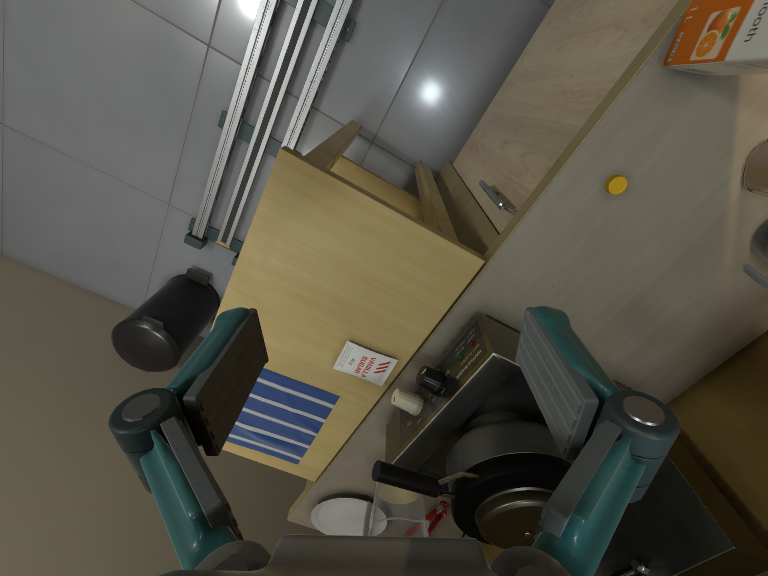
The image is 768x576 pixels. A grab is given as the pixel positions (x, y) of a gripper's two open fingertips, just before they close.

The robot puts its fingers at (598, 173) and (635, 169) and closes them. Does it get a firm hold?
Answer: No

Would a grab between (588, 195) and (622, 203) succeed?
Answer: No

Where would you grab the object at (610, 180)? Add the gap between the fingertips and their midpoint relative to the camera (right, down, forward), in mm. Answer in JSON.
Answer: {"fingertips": [[603, 199], [625, 167]], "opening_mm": 48, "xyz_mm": [328, -148, 508]}

